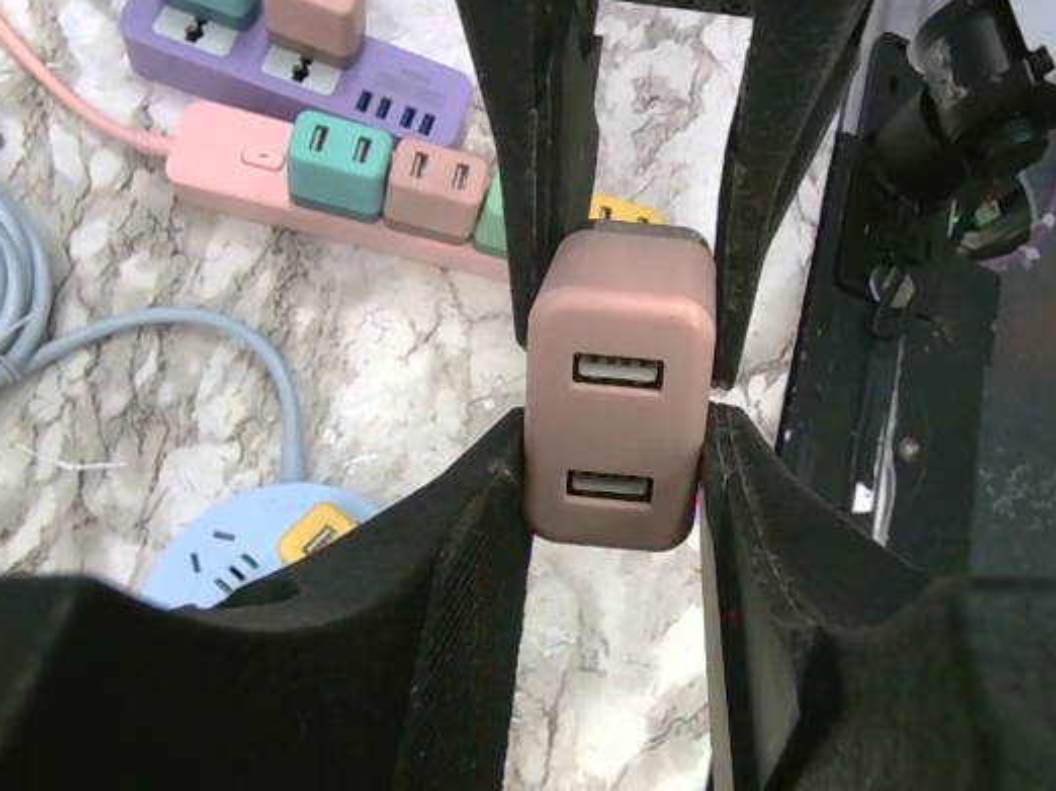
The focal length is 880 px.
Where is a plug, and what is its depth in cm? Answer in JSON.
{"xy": [620, 316], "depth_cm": 11.9}
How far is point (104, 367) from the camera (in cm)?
37.5
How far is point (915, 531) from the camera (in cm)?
48.1
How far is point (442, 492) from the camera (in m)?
0.10
